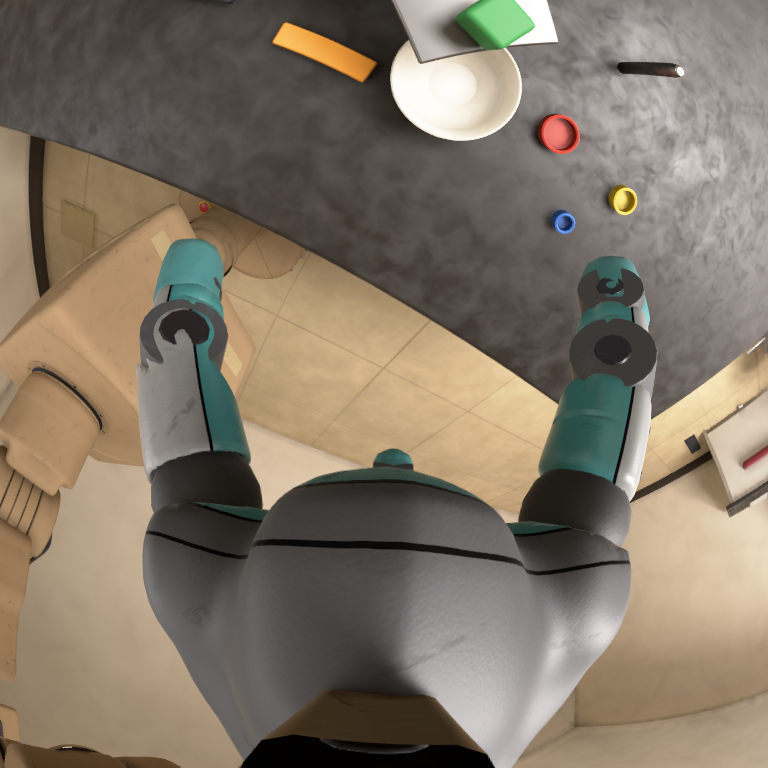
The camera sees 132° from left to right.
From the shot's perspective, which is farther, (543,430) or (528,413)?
(543,430)

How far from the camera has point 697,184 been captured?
26.5cm

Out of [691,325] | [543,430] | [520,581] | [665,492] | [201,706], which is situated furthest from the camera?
[665,492]

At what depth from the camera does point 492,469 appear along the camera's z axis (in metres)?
2.479

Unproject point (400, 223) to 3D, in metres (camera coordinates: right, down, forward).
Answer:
(0.021, -0.208, 0.398)

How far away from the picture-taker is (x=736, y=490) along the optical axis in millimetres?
1509

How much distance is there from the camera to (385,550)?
27 mm

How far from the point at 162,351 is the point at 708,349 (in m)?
0.868

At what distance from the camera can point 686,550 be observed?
2.072m

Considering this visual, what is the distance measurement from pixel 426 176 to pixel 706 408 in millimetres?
2944

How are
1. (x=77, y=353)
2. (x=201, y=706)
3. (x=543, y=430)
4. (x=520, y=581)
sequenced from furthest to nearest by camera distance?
(x=543, y=430), (x=201, y=706), (x=77, y=353), (x=520, y=581)

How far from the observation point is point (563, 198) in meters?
0.342

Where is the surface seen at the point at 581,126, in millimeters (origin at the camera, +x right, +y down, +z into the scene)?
(236, -308, 265)

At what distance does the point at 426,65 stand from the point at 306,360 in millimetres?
1553

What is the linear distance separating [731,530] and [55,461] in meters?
4.240

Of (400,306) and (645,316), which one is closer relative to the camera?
(645,316)

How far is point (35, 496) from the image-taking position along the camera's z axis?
0.236 metres

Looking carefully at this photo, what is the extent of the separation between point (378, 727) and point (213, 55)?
1.636 feet

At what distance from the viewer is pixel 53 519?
250mm

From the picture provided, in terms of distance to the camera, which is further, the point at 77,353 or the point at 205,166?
the point at 205,166

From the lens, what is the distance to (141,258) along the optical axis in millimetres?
335

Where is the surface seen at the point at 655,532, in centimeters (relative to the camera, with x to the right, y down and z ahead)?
(291.4, 159.4, 249.0)

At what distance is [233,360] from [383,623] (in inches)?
23.05
